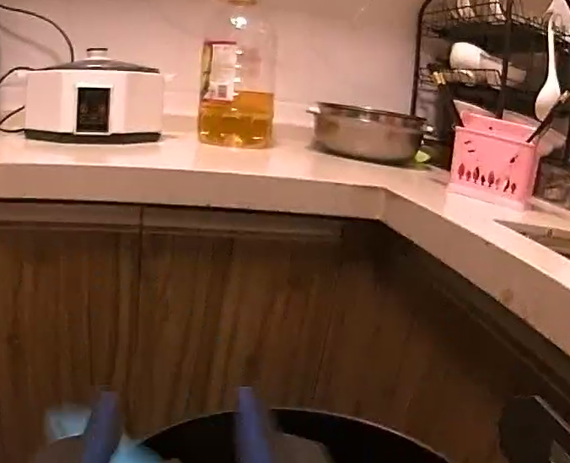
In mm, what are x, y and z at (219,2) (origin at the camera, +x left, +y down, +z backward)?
(114, -467, -968)

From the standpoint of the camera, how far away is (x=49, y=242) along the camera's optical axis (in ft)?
2.12

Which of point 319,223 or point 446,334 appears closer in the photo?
point 446,334

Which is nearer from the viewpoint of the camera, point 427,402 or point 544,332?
point 544,332

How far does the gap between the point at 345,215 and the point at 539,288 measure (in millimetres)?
355

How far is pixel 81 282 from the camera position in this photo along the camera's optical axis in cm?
67.4

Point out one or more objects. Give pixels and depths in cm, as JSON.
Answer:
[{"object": "black bin", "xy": [387, 455], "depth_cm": 29.9}]

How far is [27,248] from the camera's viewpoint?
0.64m

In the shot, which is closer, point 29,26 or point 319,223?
point 319,223

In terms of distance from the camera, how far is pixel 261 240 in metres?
0.73

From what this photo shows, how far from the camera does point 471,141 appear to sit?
2.663 ft

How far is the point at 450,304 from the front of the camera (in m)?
0.59

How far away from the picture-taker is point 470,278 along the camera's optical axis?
0.51 meters

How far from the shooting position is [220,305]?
0.74 meters

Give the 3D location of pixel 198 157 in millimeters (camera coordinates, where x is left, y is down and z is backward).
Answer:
(133, -117, -793)

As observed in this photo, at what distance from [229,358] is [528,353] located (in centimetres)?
45.9

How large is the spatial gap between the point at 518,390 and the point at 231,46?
79.1 centimetres

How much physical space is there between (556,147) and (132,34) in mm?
978
